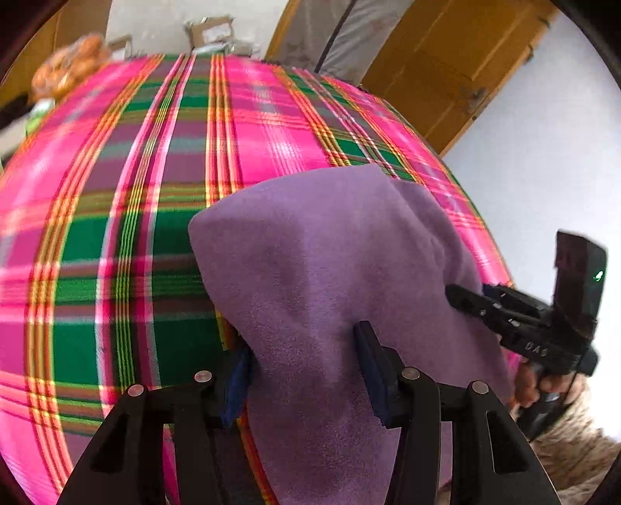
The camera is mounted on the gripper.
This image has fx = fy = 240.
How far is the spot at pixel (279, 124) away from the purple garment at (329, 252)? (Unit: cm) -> 20.8 cm
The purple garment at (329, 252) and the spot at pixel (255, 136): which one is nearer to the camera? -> the purple garment at (329, 252)
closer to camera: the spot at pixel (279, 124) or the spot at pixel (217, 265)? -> the spot at pixel (217, 265)
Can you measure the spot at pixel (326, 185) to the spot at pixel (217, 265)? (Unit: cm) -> 8.3 cm
